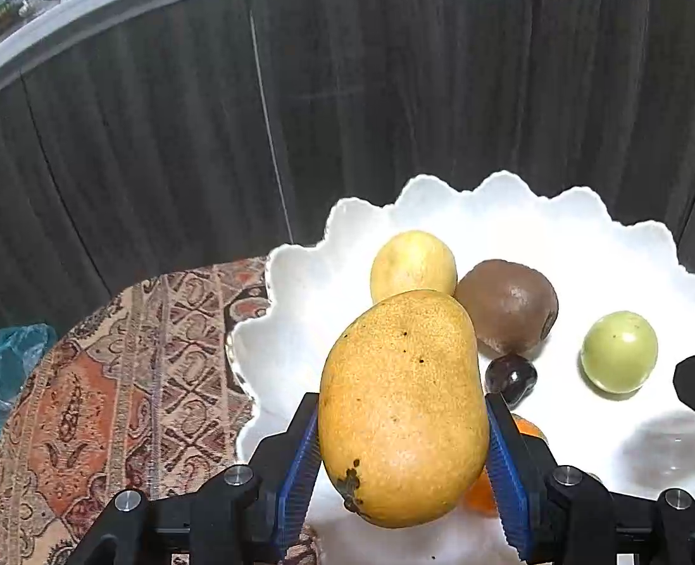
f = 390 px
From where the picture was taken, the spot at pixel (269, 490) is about 7 cm away.
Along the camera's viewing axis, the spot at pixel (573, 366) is 20 cm out.
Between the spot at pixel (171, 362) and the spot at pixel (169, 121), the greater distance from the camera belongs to the spot at pixel (169, 121).
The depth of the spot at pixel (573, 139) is 49 cm.
